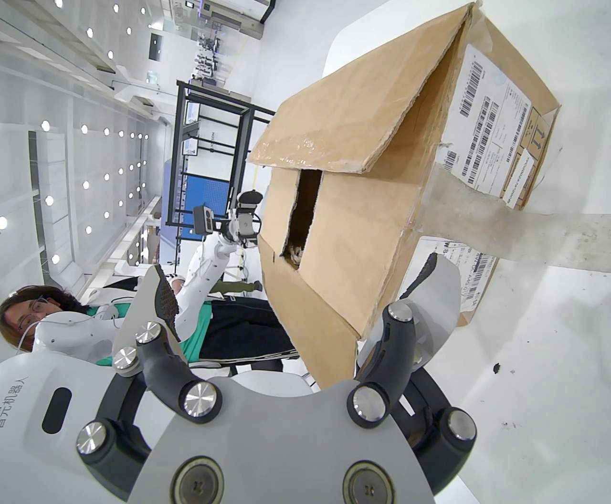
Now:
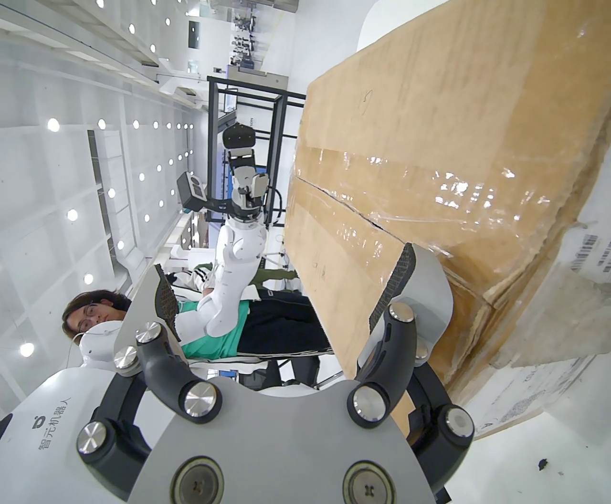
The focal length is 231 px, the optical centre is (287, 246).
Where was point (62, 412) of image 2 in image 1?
[18, 391]
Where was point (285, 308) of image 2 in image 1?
[248, 312]
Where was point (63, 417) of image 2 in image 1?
[19, 396]
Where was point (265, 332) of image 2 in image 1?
[228, 336]
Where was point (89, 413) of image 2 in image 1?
[48, 394]
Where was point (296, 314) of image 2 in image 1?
[259, 319]
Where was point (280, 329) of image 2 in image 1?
[244, 332]
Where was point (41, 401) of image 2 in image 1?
out of view
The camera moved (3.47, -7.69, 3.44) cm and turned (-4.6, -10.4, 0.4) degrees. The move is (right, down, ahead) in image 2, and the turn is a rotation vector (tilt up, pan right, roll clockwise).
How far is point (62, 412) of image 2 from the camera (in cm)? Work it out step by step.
Match in image 1: (18, 391)
Lens distortion: too large to triangulate
Estimated depth ≈ 32.7 cm
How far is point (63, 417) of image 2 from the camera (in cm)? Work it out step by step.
Match in image 1: (19, 396)
Lens distortion: too large to triangulate
Estimated depth ≈ 32.1 cm
